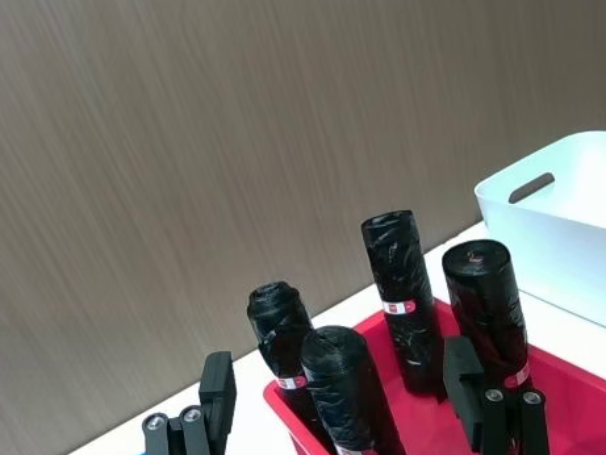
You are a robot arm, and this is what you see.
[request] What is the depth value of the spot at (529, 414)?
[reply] 15.5 centimetres
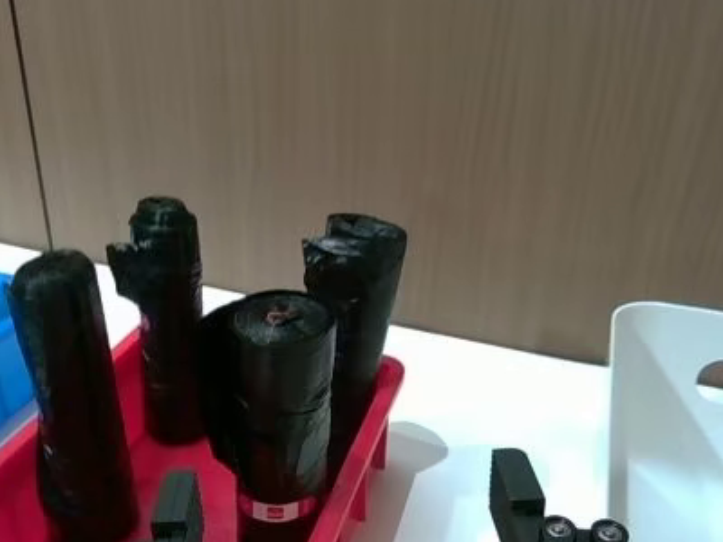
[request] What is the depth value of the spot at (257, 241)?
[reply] 63.6 centimetres
